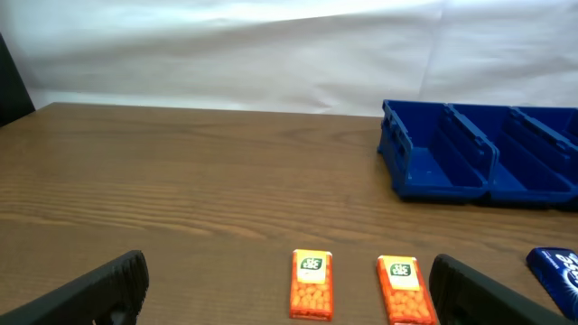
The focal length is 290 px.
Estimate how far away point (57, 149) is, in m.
0.467
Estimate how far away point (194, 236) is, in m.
0.322
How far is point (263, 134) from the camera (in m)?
0.527
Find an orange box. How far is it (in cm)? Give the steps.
Location: (312, 278)
Edge pixels: (292, 283), (332, 285)
Span in the image = √((332 - 292)² + (285 - 283)²) = 40 px
Real span ≈ 3.6 cm
Depth = focal length · real span / span in the image = 290 · 3.6 / 40 = 26.1 cm
